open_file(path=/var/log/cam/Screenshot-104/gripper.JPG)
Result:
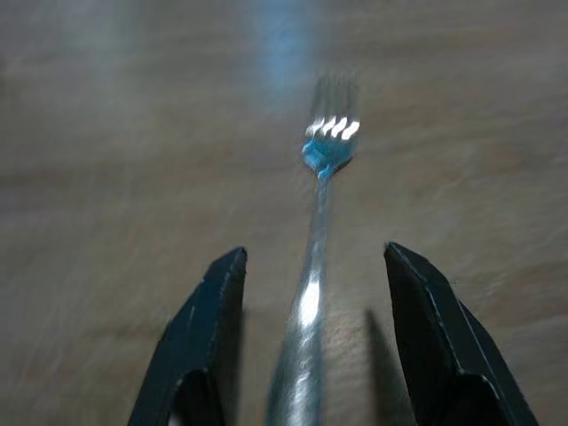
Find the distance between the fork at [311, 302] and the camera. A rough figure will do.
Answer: About 12 centimetres.
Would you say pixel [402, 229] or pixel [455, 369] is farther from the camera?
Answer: Pixel [402, 229].
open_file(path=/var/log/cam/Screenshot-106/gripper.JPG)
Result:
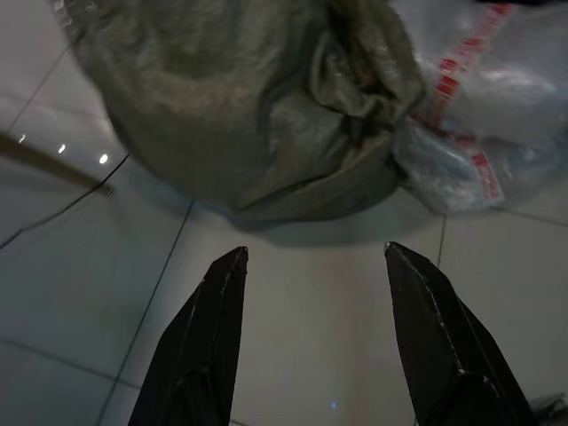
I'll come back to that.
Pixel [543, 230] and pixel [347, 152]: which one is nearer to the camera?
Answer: Pixel [347, 152].
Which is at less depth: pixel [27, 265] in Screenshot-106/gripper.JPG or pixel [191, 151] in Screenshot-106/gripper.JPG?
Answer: Pixel [191, 151] in Screenshot-106/gripper.JPG.
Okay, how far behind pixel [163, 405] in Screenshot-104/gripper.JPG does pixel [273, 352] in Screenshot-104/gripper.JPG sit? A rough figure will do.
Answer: About 5 centimetres.
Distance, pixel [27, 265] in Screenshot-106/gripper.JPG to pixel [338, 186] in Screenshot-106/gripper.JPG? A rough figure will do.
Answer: About 77 centimetres.
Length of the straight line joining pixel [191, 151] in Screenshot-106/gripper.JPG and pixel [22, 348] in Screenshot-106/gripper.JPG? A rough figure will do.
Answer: About 65 centimetres.
